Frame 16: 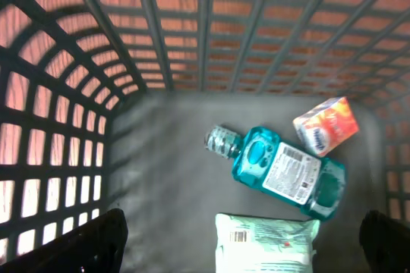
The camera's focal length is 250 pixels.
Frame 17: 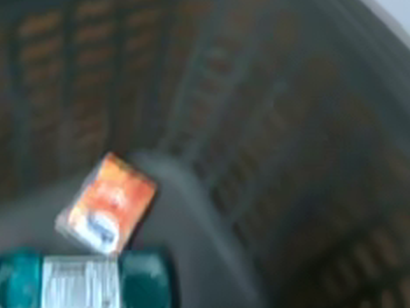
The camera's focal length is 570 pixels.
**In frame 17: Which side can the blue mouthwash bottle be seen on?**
left

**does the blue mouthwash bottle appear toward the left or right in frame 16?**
right

